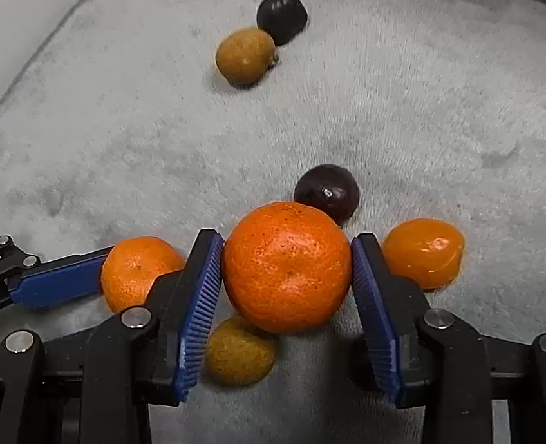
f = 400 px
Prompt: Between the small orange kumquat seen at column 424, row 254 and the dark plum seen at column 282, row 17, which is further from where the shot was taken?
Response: The dark plum.

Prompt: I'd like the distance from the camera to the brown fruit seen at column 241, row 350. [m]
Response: 0.130 metres.

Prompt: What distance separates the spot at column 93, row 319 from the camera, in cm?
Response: 17.1 centimetres.

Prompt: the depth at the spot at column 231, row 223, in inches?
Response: 6.6 inches.

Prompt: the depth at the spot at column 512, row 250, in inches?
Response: 4.9 inches.

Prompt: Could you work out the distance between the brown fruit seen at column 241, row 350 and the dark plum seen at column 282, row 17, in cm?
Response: 15.4 centimetres.

